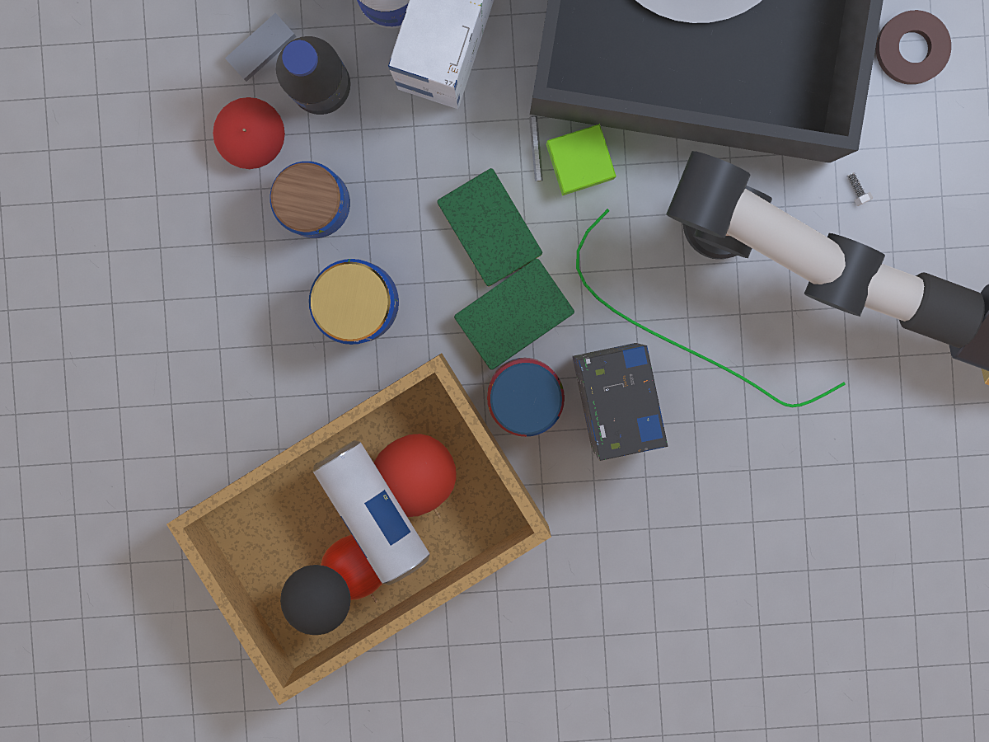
Check whether the distance from the camera to the block at <580, 159> is below 5 meters.
yes
Judging from the image, how far is the point at <298, 578> from the block at <580, 159>, in m?
0.48 meters
Range to the bottle at <313, 75>, in m?
1.97 meters
Let me know the depth of the point at <591, 84>. (Unit: m)
2.16 meters
camera to the box at <620, 401> distance pls
(Unit: m)
2.00 meters
